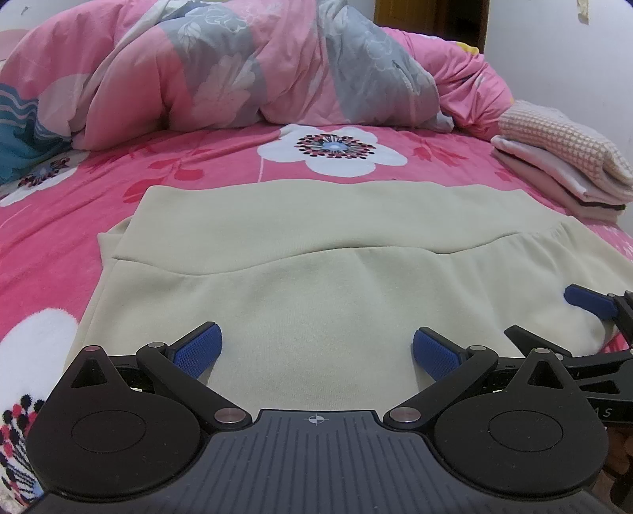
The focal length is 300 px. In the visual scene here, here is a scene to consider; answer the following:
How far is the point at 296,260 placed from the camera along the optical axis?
17.3 centimetres

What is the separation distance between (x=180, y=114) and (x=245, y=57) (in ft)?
0.499

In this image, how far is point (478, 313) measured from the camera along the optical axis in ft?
0.533

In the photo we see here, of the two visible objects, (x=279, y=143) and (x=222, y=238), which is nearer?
(x=222, y=238)

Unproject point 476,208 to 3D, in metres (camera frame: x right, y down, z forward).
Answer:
(0.145, -0.050, 0.243)

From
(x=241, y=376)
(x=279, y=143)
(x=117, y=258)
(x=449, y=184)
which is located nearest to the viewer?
(x=241, y=376)

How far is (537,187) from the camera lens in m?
0.463

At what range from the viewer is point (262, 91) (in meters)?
0.449

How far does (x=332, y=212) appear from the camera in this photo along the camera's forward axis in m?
0.205

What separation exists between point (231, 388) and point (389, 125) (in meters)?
0.631

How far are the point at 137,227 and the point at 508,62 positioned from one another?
2.036 metres

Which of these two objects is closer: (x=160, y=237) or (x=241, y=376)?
(x=241, y=376)

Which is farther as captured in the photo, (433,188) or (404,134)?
(404,134)

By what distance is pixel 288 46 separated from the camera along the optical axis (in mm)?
426

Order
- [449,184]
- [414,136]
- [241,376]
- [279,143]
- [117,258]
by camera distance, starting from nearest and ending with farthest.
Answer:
[241,376], [117,258], [449,184], [279,143], [414,136]

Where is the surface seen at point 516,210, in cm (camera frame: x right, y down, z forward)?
(21.8, -5.7, 27.1)

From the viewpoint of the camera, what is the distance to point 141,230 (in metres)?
0.183

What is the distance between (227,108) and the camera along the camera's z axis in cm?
44.8

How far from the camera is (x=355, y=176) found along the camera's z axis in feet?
1.232

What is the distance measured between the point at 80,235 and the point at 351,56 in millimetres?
557

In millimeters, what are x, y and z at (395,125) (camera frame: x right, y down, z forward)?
(174, -308, 602)

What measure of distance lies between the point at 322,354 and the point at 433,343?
0.053 meters

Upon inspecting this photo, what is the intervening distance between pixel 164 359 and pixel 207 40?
466mm
